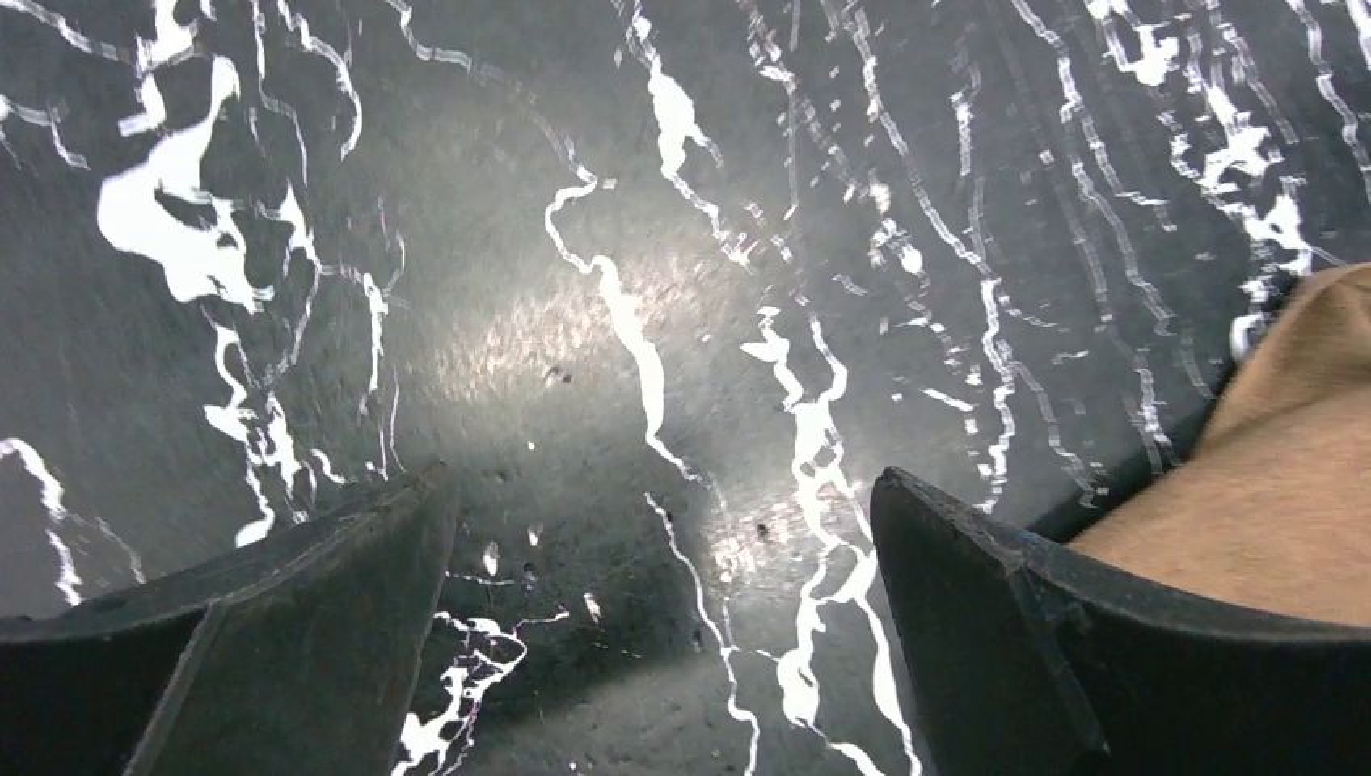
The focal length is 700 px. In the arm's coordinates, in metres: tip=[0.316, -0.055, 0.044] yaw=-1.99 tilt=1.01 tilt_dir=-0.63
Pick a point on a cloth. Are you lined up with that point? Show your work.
Cloth: at (1244, 529)
Where the gripper would land if lowered straight down: (620, 475)
Error right in the image ≈ 0.177 m
Error up in the image ≈ -0.016 m
Image right, in the arm's axes = (cos(yaw), sin(yaw)) = (cos(-1.99), sin(-1.99)) = (-0.407, -0.913)
Image up, in the arm's axes = (-sin(yaw), cos(yaw)) = (0.913, -0.407)
Move = error right × image right + error up × image up = 0.177 × (-0.407, -0.913) + (-0.016) × (0.913, -0.407) = (-0.087, -0.155) m
New position = tip + move = (0.316, -0.055) + (-0.087, -0.155) = (0.229, -0.210) m
Distance to move = √((-0.087)² + (-0.155)²) = 0.178 m
Lined up (within 0.02 m)? 0.178 ≥ 0.02, so no
